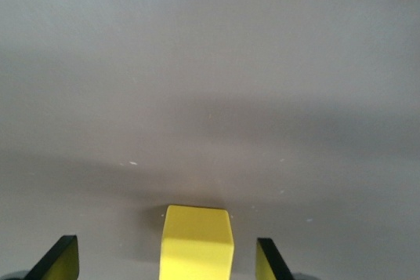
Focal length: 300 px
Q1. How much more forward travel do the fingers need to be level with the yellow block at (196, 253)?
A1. 36 millimeters

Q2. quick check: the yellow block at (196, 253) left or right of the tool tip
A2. right

